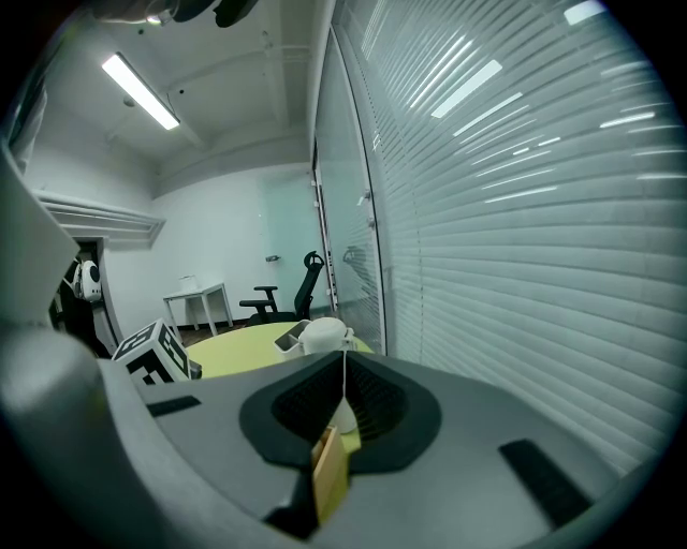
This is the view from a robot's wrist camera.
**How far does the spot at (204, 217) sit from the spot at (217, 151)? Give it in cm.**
Roughly 105.1 centimeters in a straight line.

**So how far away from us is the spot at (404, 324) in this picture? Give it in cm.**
Roughly 45.4 centimeters.

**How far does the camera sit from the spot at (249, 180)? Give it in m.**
1.891 meters or so.

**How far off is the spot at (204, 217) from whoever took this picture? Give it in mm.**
Depth: 1807 millimeters.

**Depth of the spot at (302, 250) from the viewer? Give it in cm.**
211.7 centimeters.

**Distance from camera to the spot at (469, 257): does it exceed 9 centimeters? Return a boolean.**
true

